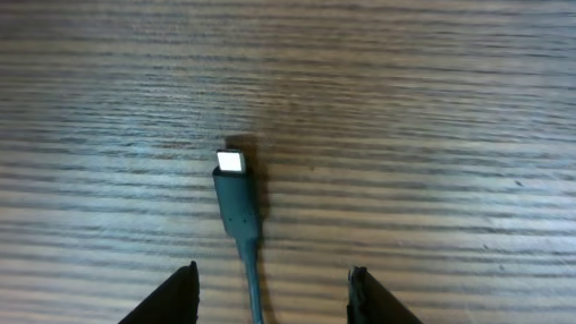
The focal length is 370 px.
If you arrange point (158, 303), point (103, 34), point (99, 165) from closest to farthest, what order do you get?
point (158, 303), point (103, 34), point (99, 165)

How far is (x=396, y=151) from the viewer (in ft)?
0.34

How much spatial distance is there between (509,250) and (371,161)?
0.181 feet

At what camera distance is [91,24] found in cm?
9.2

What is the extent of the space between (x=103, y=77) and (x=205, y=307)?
9.3cm

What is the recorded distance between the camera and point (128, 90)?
0.10m

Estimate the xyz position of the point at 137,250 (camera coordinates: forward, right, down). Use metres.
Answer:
(0.130, -0.054, 0.032)

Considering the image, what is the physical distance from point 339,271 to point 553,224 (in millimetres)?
66

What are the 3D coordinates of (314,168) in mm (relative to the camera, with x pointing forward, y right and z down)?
(108, 8, 2)

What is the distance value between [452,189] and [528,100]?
3.1 centimetres

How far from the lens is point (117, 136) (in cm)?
10.8

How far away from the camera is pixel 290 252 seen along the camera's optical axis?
0.410 ft

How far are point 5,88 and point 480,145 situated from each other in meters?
0.14

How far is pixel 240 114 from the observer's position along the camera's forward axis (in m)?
0.10

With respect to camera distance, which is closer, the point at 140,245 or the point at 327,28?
the point at 327,28

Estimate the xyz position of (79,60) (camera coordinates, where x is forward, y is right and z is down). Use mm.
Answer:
(97, -57, -28)

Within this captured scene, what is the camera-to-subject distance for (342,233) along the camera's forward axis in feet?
0.39

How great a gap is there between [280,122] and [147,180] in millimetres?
47

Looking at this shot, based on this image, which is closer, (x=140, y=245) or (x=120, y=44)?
(x=120, y=44)

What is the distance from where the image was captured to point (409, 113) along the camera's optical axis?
9.8cm

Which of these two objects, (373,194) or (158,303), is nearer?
(158,303)

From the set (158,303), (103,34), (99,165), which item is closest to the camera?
(158,303)

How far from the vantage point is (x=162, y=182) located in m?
0.12
